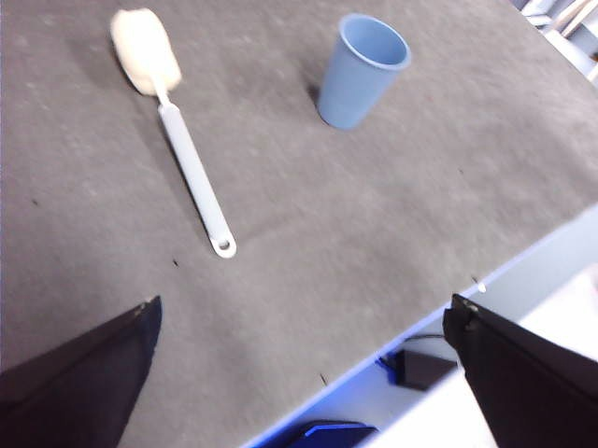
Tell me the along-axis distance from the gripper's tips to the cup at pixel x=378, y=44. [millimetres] about 416 millimetres
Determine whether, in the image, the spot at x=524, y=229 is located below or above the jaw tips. above
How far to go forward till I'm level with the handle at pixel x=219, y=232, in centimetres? about 24.1 centimetres
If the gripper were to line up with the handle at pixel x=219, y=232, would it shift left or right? left
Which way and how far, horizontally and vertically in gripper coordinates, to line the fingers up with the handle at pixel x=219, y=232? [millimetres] left 78 millimetres, down 69 millimetres
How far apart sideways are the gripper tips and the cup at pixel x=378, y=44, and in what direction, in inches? right 3.3 inches
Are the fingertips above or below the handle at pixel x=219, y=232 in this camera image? below
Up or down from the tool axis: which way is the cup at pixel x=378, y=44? up
